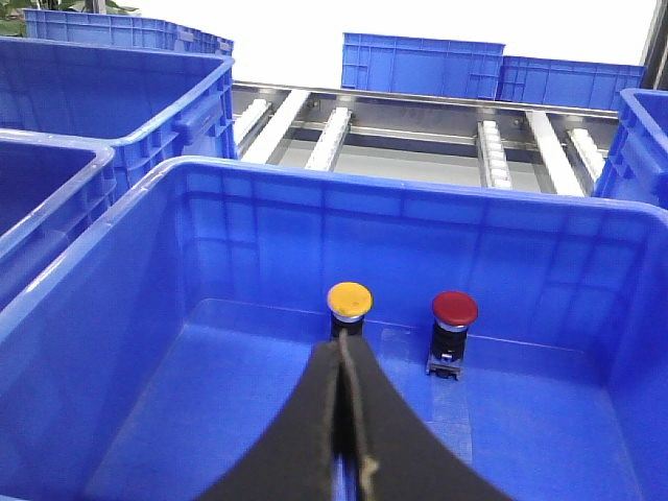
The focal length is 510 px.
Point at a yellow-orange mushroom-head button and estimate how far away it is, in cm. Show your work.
Location: (349, 297)
Edge pixels: (328, 300), (372, 300)
Span in pixels = 372 - 328 = 44 px
Physical span ≈ 3.7 cm
Depth = focal length · physical span / span in pixels = 510 · 3.7 / 44 = 42.9 cm
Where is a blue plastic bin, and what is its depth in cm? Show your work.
Location: (453, 68)
Edge pixels: (342, 60), (499, 72)
Span in pixels = √((499 - 342)² + (72 - 60)²) = 157 px
Physical span ≈ 37.0 cm
Depth = focal length · physical span / span in pixels = 510 · 37.0 / 157 = 120.2 cm
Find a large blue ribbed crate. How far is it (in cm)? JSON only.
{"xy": [151, 355], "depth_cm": 43.8}
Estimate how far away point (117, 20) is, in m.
1.442
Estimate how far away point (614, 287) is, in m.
0.435
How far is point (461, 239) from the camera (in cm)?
43.5
